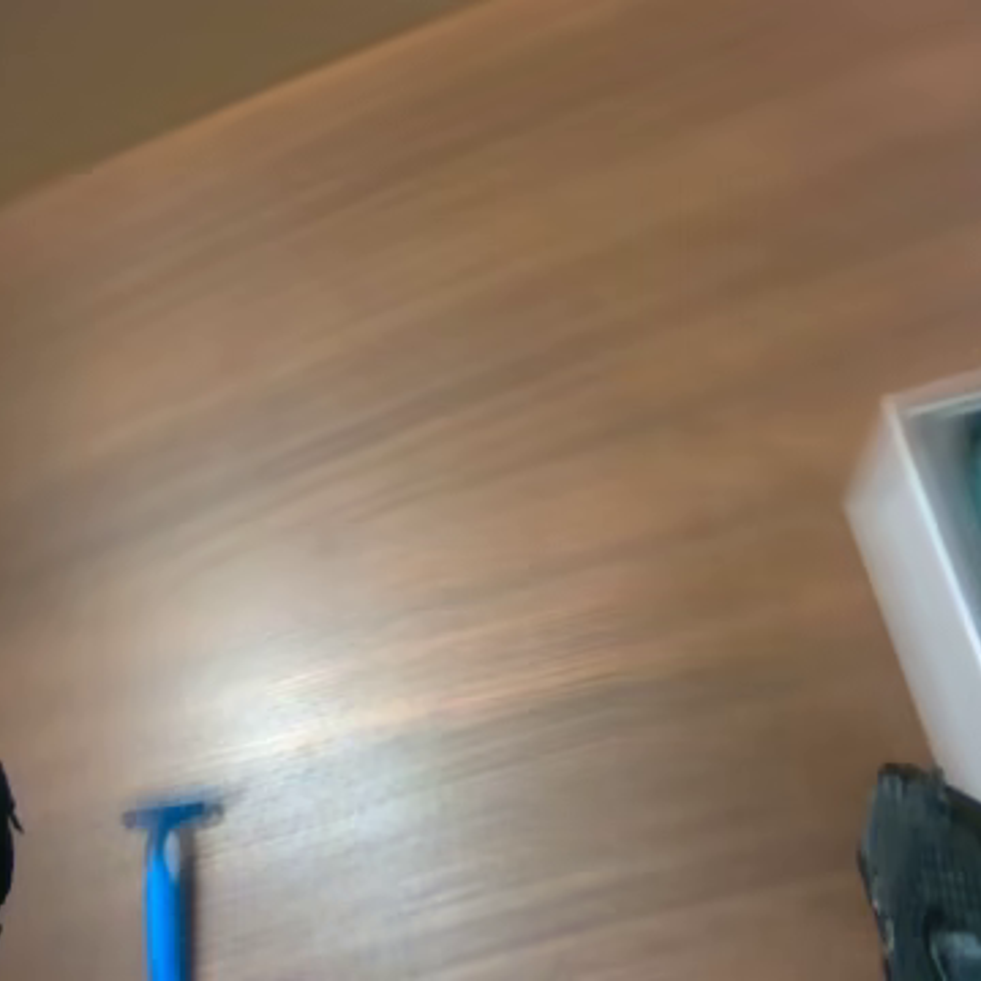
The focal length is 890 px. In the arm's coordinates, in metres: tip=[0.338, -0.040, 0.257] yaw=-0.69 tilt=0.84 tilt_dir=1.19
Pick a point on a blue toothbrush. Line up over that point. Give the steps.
Blue toothbrush: pixel (164, 818)
Going straight down, the gripper lands at: (660, 806)
Gap right in the image ≈ -0.219 m
Gap up in the image ≈ -0.008 m
Image right, in the arm's axes = (cos(yaw), sin(yaw)) = (cos(-0.69), sin(-0.69)) = (0.771, -0.637)
Image up, in the arm's axes = (-sin(yaw), cos(yaw)) = (0.637, 0.771)
Move = gap right · image right + gap up · image up = -0.219 · (0.771, -0.637) + (-0.008) · (0.637, 0.771) = (-0.174, 0.133) m
New position = tip + move = (0.338, -0.040) + (-0.174, 0.133) = (0.164, 0.093) m
Length of the move = √((-0.174)² + 0.133²) = 0.219 m
Lined up before the move (within 0.02 m)? 0.219 ≥ 0.02, so no
